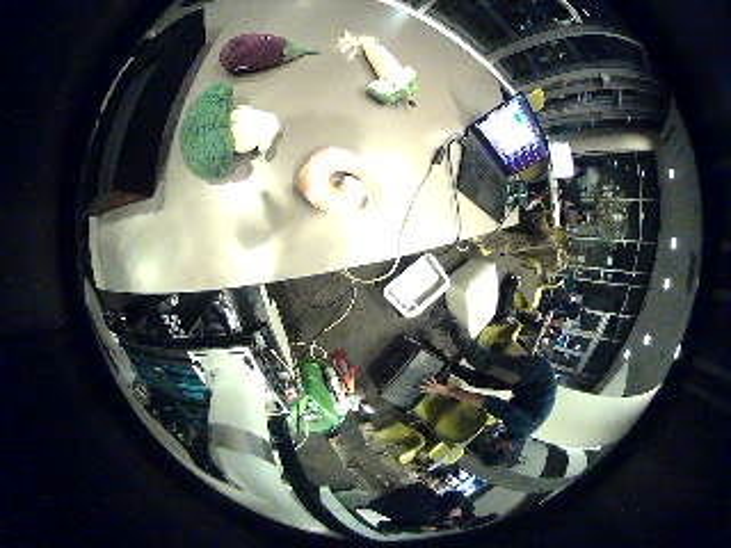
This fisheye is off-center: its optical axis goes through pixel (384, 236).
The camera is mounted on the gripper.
What is the depth value of the lit screen at (x=508, y=131)? (Unit: mm) Leave out the unit.
485
Which one is less deep in the scene, the surface at (x=396, y=373) or the surface at (x=501, y=174)?
surface at (x=501, y=174)
Would you say the surface at (x=487, y=215) or the surface at (x=528, y=277) is farther from the camera?
surface at (x=528, y=277)
Find the distance between the surface at (x=419, y=352) and the camera. (Unit: mm) Leave out the unit.
1037
